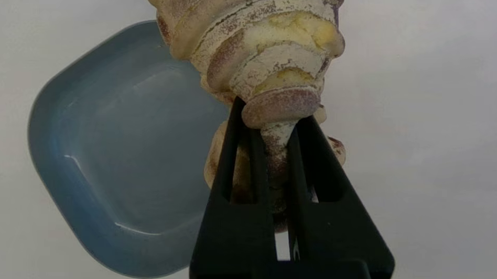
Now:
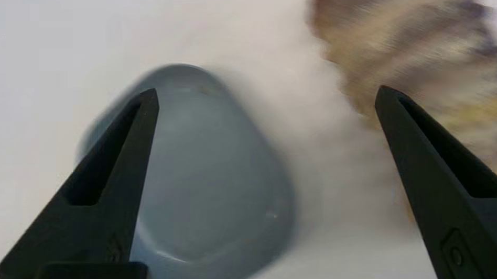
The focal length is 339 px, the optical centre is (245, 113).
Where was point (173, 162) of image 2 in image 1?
[129, 126]
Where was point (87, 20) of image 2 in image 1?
out of view
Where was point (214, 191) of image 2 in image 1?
[172, 159]
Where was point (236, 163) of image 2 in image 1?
[200, 130]
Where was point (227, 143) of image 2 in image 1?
[192, 109]
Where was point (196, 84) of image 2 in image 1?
[163, 44]
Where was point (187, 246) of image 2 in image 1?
[138, 215]
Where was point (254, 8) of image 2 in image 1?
out of view
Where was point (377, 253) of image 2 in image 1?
hidden
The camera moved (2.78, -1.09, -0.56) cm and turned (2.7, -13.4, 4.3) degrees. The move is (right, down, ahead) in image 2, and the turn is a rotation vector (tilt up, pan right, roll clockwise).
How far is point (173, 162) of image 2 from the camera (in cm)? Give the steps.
In image 1: (129, 126)
Lens distortion: small
Corrected for the turn = (129, 126) rotated by (-2.7, 13.4, -4.3) degrees = (214, 146)
Disparity in x = 214 - 173 = 41 px
Pixels from centre = 214 - 245 = -31 px
Depth = (focal length * move right - pixels from centre * move ahead) / disparity = (339 * 2.78 - (-31) * (-0.56)) / 41 = (942.42 - 17.36) / 41 = 925.06 / 41 = 22.6 cm
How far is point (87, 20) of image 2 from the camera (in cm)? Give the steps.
In image 1: out of view, so can't triangulate
Depth by eye: about 25.3 cm
